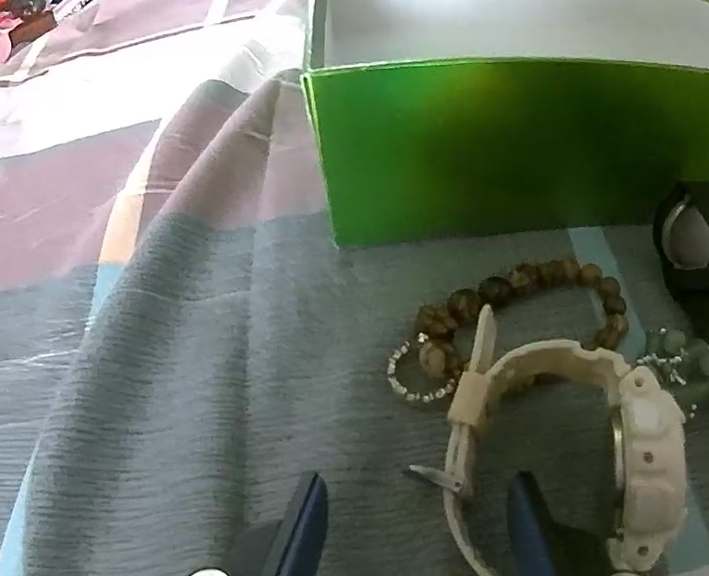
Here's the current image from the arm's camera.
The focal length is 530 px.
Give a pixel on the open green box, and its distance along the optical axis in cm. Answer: (587, 148), 16.1 cm
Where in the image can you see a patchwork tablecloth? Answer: (70, 338)
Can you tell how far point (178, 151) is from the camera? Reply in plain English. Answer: It's 24.8 cm away.
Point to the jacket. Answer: I can't tell, because I don't see any jacket.
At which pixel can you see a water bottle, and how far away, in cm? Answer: This photo doesn't show any water bottle.
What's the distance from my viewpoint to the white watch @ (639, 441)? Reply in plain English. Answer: About 9.6 cm.
